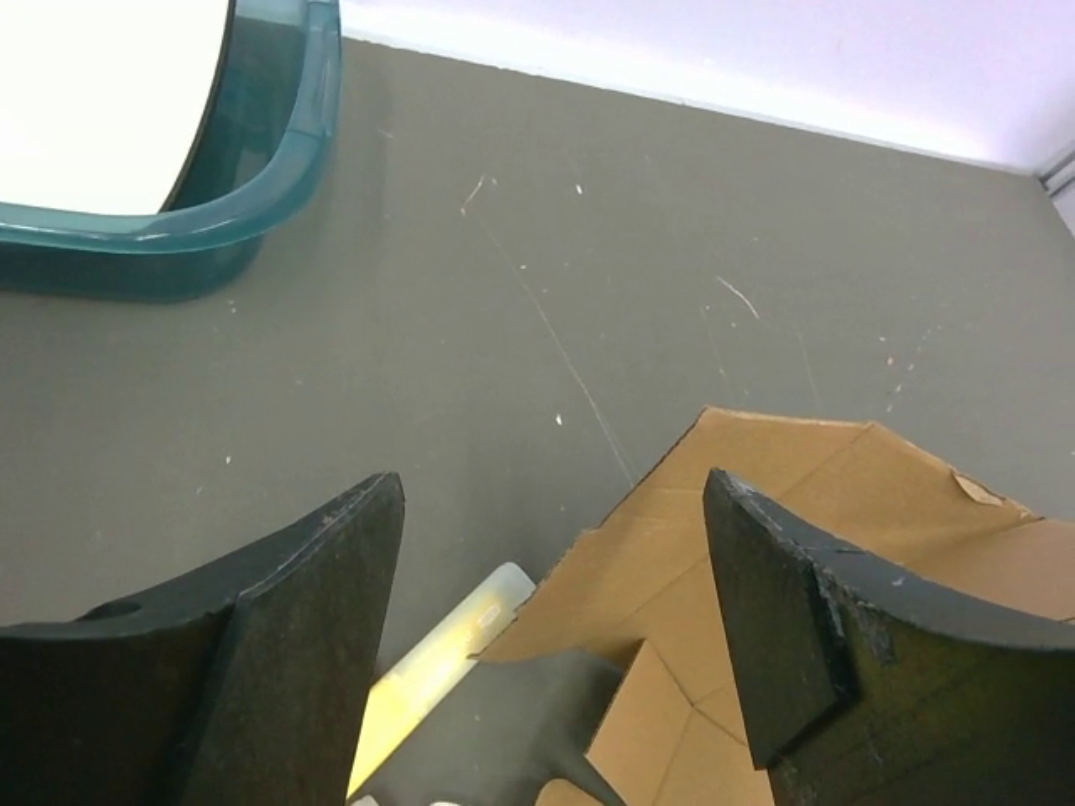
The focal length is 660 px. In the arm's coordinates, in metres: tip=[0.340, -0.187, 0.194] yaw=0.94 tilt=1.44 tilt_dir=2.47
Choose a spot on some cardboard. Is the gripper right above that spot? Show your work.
Cardboard: pixel (629, 596)
Going straight down, the gripper lands at: (431, 640)
Error right in the picture ≈ 0.067 m
Error up in the picture ≈ 0.010 m
Picture right, in the arm's axes = (cos(yaw), sin(yaw)) = (cos(0.94), sin(0.94)) = (0.590, 0.808)
Picture up, in the arm's axes = (-sin(yaw), cos(yaw)) = (-0.808, 0.590)
Move = error right * picture right + error up * picture up = 0.067 * (0.590, 0.808) + 0.010 * (-0.808, 0.590) = (0.031, 0.060) m
Goal = tip + move = (0.340, -0.187) + (0.031, 0.060) = (0.371, -0.127) m
Distance to move = sqrt(0.031^2 + 0.060^2) = 0.068 m
Lined up (within 0.02 m)? 0.068 >= 0.02, so no
